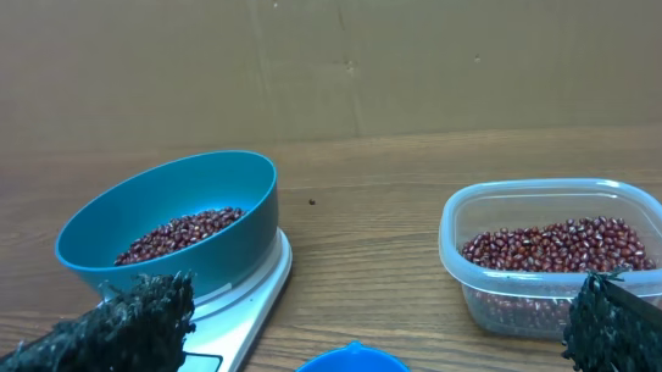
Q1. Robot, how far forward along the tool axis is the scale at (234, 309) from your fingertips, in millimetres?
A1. Approx. 160 millimetres

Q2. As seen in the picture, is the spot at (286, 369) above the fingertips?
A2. No

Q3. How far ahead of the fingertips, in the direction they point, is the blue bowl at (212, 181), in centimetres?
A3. Approx. 28.0 centimetres

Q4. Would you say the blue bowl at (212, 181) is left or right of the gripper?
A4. Left

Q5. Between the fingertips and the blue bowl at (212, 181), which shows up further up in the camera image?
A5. The blue bowl at (212, 181)

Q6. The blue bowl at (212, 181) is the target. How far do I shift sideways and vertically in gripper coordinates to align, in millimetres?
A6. 180 millimetres left; 124 millimetres down

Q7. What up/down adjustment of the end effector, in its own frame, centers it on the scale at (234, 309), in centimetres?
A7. 17.4 centimetres down

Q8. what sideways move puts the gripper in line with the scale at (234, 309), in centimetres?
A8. 12.2 centimetres left

